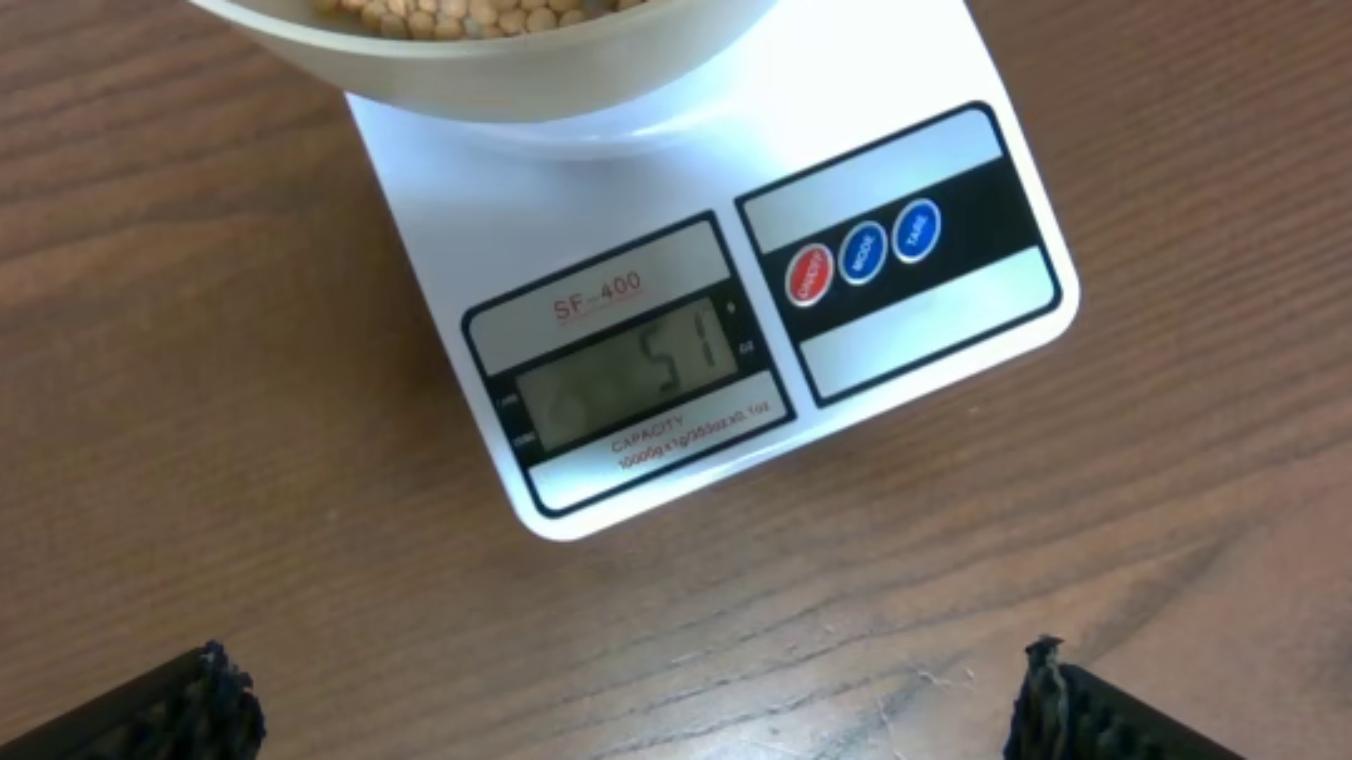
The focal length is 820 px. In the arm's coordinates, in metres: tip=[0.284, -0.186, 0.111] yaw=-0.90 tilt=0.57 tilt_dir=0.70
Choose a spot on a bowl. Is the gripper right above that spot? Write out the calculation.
Bowl: at (568, 71)
Going straight down, the gripper lands at: (642, 601)
Error right in the picture ≈ -0.012 m
Error up in the picture ≈ 0.094 m
Picture right, in the arm's axes = (cos(yaw), sin(yaw)) = (cos(-0.90), sin(-0.90)) = (0.622, -0.783)
Picture up, in the arm's axes = (-sin(yaw), cos(yaw)) = (0.783, 0.622)
Move = error right × picture right + error up × picture up = -0.012 × (0.622, -0.783) + 0.094 × (0.783, 0.622) = (0.066, 0.068) m
Goal = tip + move = (0.284, -0.186) + (0.066, 0.068) = (0.350, -0.118) m
Length of the move = √(0.066² + 0.068²) = 0.095 m
Lined up (within 0.02 m)? 0.095 ≥ 0.02, so no
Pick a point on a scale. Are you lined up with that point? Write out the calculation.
Scale: at (741, 257)
Going straight down, the gripper lands at: (642, 601)
Error right in the picture ≈ 0.023 m
Error up in the picture ≈ 0.085 m
Picture right, in the arm's axes = (cos(yaw), sin(yaw)) = (cos(-0.90), sin(-0.90)) = (0.622, -0.783)
Picture up, in the arm's axes = (-sin(yaw), cos(yaw)) = (0.783, 0.622)
Move = error right × picture right + error up × picture up = 0.023 × (0.622, -0.783) + 0.085 × (0.783, 0.622) = (0.081, 0.035) m
Goal = tip + move = (0.284, -0.186) + (0.081, 0.035) = (0.365, -0.151) m
Length of the move = √(0.081² + 0.035²) = 0.088 m
Lined up (within 0.02 m)? 0.088 ≥ 0.02, so no
